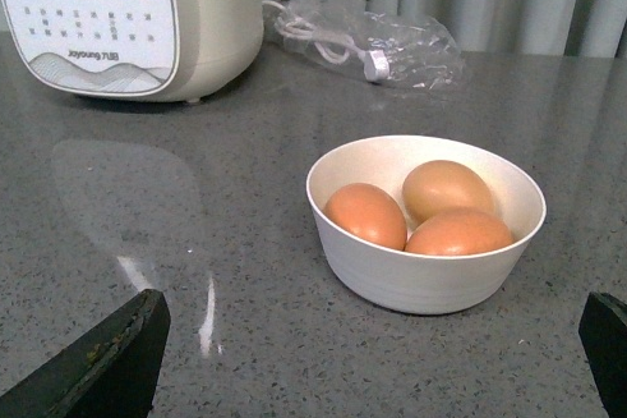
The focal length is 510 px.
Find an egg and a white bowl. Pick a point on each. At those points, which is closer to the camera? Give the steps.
Egg: at (364, 210), depth ≈ 25.0 cm
White bowl: at (404, 281), depth ≈ 22.3 cm
Depths: 22.3 < 25.0
Closer to the camera: white bowl
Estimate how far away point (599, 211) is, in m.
0.33
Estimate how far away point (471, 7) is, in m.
0.65
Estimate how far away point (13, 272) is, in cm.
26.8
